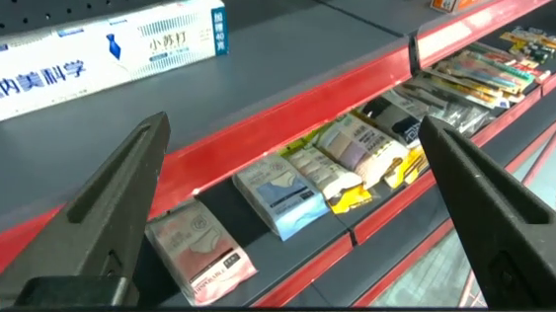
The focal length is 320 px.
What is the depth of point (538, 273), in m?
0.070
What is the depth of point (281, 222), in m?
0.640
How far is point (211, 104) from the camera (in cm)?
29.0
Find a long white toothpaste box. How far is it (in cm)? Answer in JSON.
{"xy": [104, 56], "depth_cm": 29.5}
